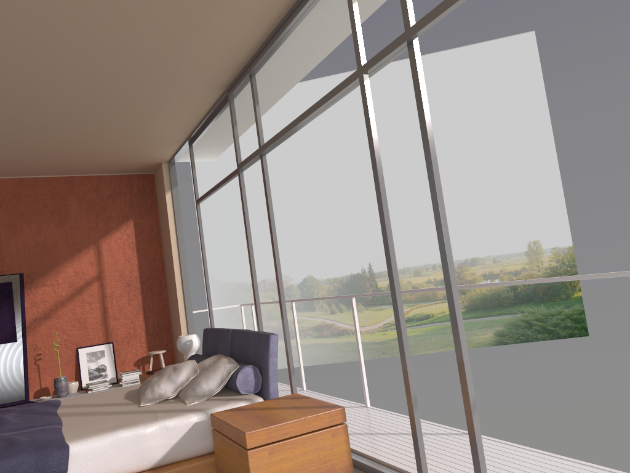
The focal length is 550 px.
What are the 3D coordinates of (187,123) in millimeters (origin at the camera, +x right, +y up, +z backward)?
(-1404, 1241, -5999)

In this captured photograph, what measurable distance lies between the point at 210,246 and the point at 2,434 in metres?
22.4

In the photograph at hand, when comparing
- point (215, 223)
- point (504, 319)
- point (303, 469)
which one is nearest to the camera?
point (303, 469)

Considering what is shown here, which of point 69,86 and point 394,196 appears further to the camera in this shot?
point 394,196

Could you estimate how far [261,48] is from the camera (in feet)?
14.3

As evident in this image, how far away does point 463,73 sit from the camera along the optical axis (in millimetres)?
23282

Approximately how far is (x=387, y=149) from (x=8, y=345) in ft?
63.4

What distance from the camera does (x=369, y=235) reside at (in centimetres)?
2382

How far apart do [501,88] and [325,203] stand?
29.1 feet

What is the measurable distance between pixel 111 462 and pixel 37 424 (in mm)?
772

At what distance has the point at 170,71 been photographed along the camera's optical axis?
4596 millimetres

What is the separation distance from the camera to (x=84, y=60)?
4.17 meters

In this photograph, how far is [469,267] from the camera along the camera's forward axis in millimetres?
22815

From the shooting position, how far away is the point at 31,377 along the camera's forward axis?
6952mm

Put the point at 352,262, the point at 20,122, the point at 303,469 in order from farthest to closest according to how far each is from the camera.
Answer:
the point at 352,262, the point at 20,122, the point at 303,469

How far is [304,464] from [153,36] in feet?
10.1

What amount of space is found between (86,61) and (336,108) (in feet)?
68.6

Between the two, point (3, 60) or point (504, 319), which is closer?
point (3, 60)

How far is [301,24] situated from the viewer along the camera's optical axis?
409 cm

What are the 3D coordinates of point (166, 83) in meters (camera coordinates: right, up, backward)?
(-1.32, 1.35, -4.83)

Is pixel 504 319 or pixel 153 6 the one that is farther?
pixel 504 319

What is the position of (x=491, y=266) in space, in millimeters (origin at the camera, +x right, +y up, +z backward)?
(7334, -1237, -22621)

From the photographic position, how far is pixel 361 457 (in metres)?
3.59
